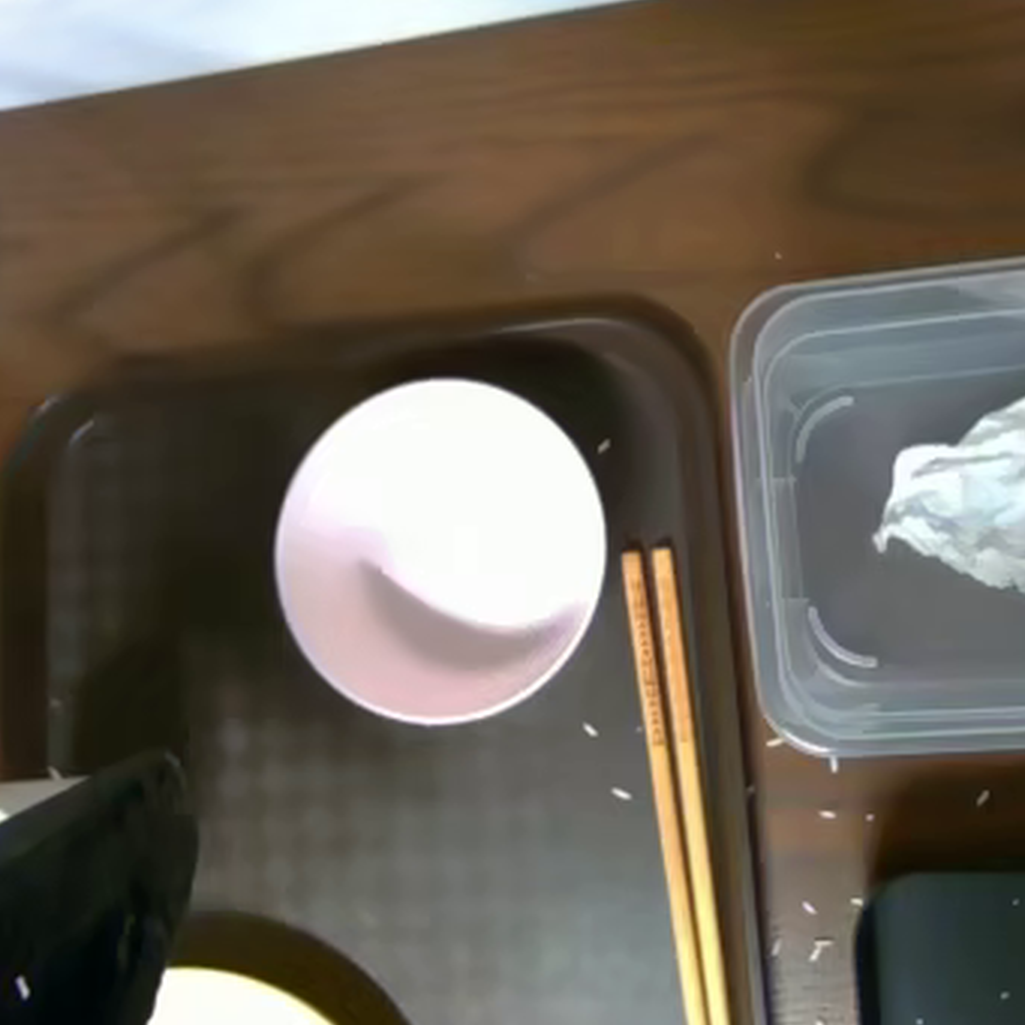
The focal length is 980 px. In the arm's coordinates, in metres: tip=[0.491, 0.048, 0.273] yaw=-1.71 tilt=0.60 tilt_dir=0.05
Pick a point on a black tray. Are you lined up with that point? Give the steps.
Black tray: pixel (446, 846)
Where the gripper would land if it went straight down: (762, 696)
Gap right in the picture ≈ -0.122 m
Gap up in the picture ≈ -0.059 m
Picture right, in the arm's axes = (cos(yaw), sin(yaw)) = (cos(-1.71), sin(-1.71)) = (-0.139, -0.990)
Picture up, in the arm's axes = (-sin(yaw), cos(yaw)) = (0.990, -0.139)
Move = gap right * picture right + gap up * picture up = -0.122 * (-0.139, -0.990) + (-0.059) * (0.990, -0.139) = (-0.041, 0.129) m
New position = tip + move = (0.491, 0.048) + (-0.041, 0.129) = (0.450, 0.177) m
Distance to move = sqrt((-0.041)^2 + 0.129^2) = 0.135 m
Lined up (within 0.02 m)? 0.135 >= 0.02, so no
